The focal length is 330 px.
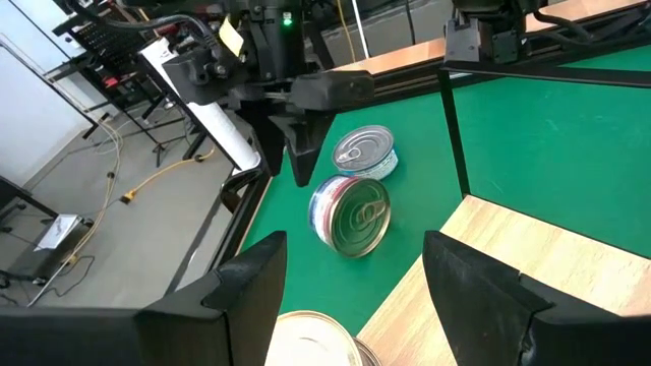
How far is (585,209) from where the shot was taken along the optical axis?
29.8 cm

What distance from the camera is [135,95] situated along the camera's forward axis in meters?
3.274

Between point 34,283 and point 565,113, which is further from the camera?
point 34,283

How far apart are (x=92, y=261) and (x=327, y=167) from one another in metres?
2.322

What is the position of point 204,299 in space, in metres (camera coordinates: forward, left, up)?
(0.061, 0.023, -0.021)

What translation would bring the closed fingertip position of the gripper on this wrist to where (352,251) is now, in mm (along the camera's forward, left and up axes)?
(240, -15, -50)

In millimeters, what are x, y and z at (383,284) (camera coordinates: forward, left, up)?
(331, -56, -99)

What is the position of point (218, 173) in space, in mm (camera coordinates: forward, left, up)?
(2214, 742, 86)

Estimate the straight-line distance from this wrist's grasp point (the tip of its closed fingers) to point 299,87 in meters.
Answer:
0.143

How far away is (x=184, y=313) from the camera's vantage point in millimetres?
56

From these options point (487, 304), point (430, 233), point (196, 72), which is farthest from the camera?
point (196, 72)

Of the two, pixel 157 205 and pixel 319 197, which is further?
pixel 157 205

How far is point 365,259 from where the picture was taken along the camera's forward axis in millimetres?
359

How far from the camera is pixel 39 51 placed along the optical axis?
2966mm

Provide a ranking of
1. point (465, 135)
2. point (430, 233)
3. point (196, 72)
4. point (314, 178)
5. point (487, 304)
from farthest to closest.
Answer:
point (314, 178), point (465, 135), point (196, 72), point (430, 233), point (487, 304)

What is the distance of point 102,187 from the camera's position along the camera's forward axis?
2.836 metres

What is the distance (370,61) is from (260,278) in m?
0.668

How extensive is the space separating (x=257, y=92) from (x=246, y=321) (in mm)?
229

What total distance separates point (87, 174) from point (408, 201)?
368.1 cm

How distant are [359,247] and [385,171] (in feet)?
0.356

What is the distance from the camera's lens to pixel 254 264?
0.077 meters

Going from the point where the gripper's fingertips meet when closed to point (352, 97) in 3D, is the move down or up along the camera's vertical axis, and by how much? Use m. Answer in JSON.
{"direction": "up", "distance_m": 0.079}

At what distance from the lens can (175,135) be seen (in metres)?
2.915

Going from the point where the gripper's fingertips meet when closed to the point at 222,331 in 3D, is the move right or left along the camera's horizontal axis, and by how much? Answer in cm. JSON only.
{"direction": "left", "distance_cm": 2.8}

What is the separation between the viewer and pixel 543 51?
449mm

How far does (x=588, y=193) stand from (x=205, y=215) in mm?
1918

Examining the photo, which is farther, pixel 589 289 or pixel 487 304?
pixel 589 289
